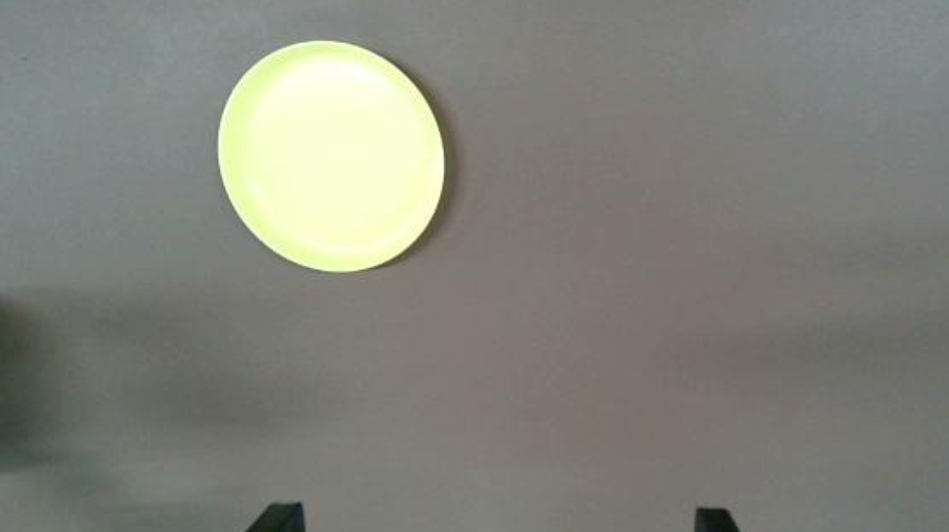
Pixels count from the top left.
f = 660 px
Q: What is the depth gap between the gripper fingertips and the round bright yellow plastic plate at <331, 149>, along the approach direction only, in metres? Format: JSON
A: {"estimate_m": 0.40}
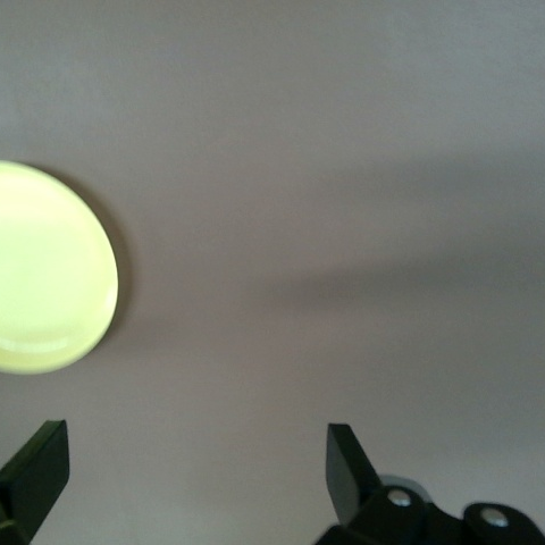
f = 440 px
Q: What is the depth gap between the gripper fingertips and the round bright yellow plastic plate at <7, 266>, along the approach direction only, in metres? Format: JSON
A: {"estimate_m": 0.22}
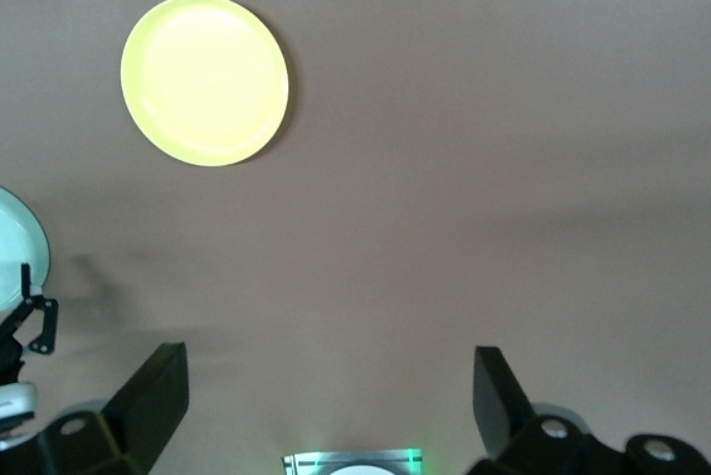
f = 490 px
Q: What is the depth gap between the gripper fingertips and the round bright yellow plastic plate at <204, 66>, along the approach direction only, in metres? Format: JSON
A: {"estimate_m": 0.39}
